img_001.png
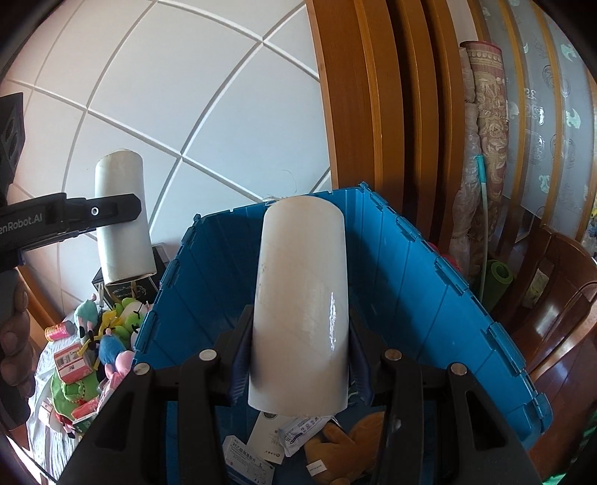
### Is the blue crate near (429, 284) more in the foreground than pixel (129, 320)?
Yep

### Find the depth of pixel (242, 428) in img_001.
343 mm

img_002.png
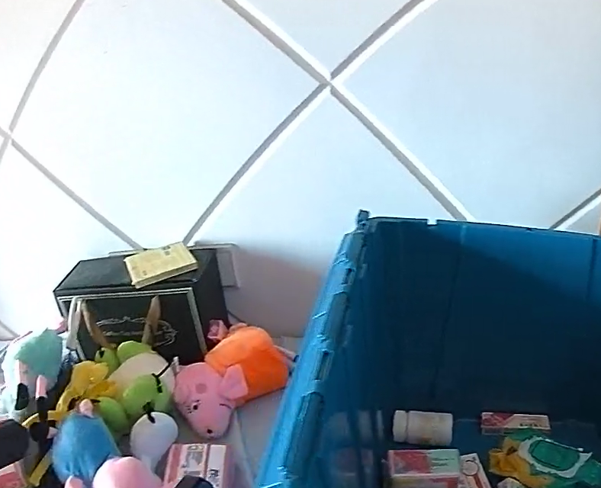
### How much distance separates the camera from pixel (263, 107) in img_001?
567 mm

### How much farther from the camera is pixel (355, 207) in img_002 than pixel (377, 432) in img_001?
496 mm

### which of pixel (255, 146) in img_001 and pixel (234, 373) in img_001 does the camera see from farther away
Pixel (255, 146) in img_001

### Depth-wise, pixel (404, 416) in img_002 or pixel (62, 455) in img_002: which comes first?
Pixel (62, 455) in img_002

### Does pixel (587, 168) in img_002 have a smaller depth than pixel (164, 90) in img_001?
Nope

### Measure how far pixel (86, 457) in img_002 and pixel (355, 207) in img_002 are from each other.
535 mm

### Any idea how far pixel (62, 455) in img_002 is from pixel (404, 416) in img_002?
451 mm

